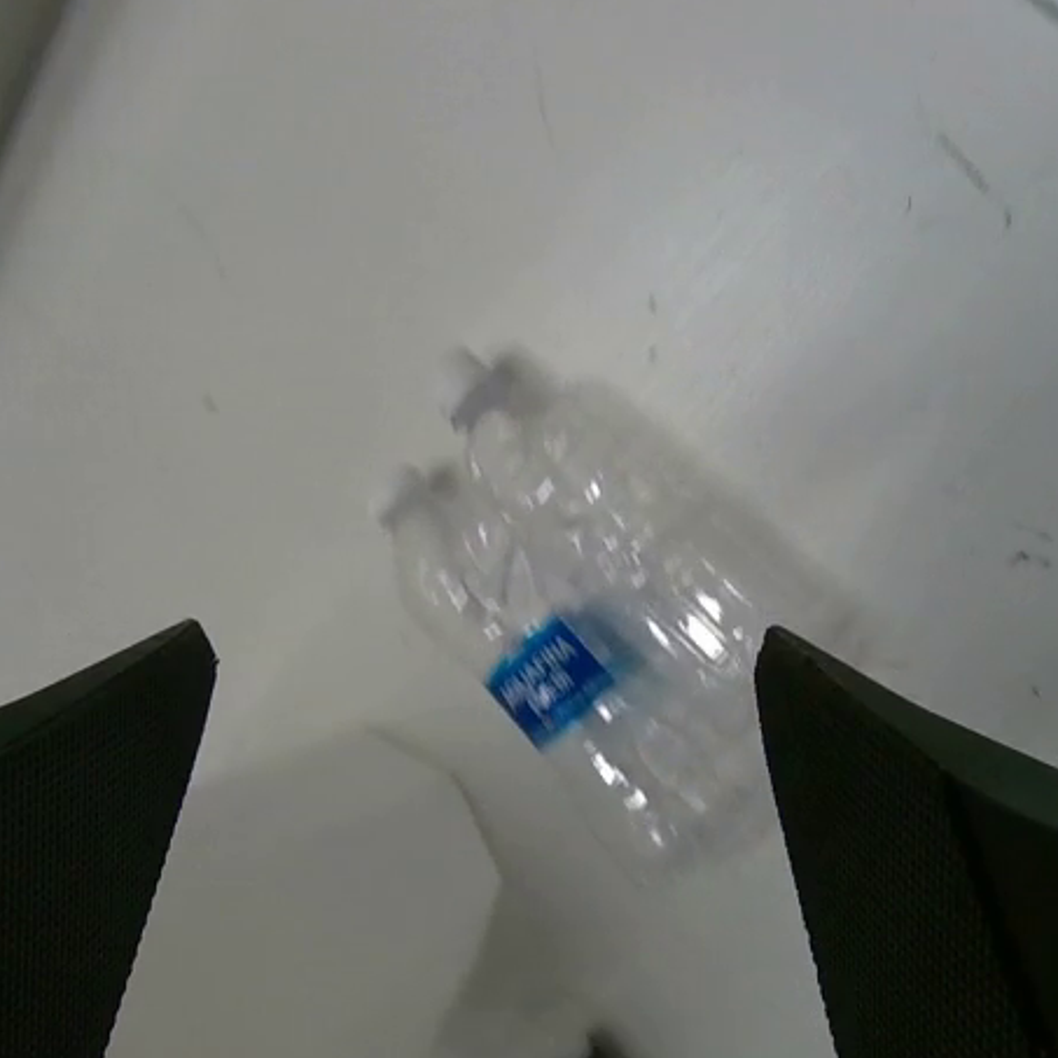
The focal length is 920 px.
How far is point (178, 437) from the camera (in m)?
0.526
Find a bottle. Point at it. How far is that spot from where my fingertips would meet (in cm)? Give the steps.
Where the fingertips would meet: at (480, 639), depth ≈ 14.9 cm
Bottle: at (662, 792), depth ≈ 44.1 cm
Ahead = object depth − fingertip depth = 44.1 − 14.9 = 29.2 cm
Right of the fingertips ≈ 7.5 cm
Down from the fingertips ≈ 10.7 cm
Straight-line distance = √(ahead² + right² + down²) = √(29.2² + 7.5² + 10.7²) = 32.0 cm
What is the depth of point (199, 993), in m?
0.613
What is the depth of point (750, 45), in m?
0.363
